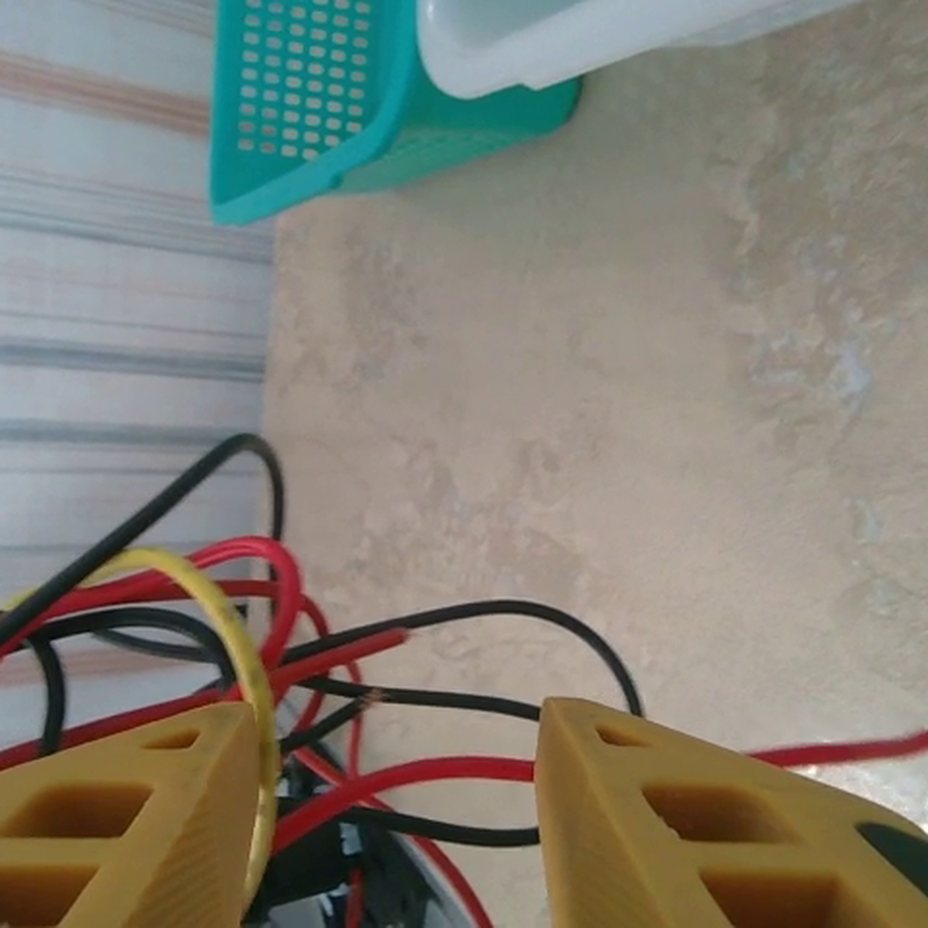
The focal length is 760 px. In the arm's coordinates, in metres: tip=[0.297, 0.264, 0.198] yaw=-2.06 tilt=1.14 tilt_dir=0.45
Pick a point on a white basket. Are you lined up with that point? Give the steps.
White basket: at (482, 47)
Going straight down, the gripper lands: right of the picture
Offset right in the picture: about -0.088 m
Offset up in the picture: about 0.169 m
Picture right, in the arm's axes = (cos(yaw), sin(yaw)) = (cos(-2.06), sin(-2.06)) = (-0.470, -0.883)
Picture up, in the arm's axes = (-sin(yaw), cos(yaw)) = (0.883, -0.470)
Move = offset right * picture right + offset up * picture up = -0.088 * (-0.470, -0.883) + 0.169 * (0.883, -0.470) = (0.191, -0.002) m
Goal = tip + move = (0.297, 0.264) + (0.191, -0.002) = (0.488, 0.262) m
Distance to move = sqrt(0.191^2 + (-0.002)^2) = 0.191 m
Lined up (within 0.02 m)? 0.191 >= 0.02, so no
